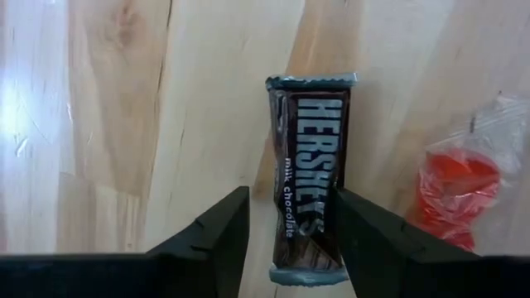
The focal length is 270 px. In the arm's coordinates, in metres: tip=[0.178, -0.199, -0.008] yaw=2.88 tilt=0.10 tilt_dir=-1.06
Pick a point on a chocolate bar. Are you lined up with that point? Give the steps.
Chocolate bar: at (309, 179)
Where the gripper would land: (292, 198)
Error right in the image ≈ 0.005 m
Error up in the image ≈ 0.013 m
Image right, in the arm's axes = (cos(yaw), sin(yaw)) = (cos(2.88), sin(2.88)) = (-0.966, 0.259)
Image up, in the arm's axes = (-sin(yaw), cos(yaw)) = (-0.259, -0.966)
Move = error right · image right + error up · image up = 0.005 · (-0.966, 0.259) + 0.013 · (-0.259, -0.966) = (-0.008, -0.011) m
Target = tip + move = (0.178, -0.199) + (-0.008, -0.011) = (0.170, -0.210) m
Length of the move = √((-0.008)² + (-0.011)²) = 0.014 m
Lined up (within 0.02 m)? 0.014 < 0.02, so yes
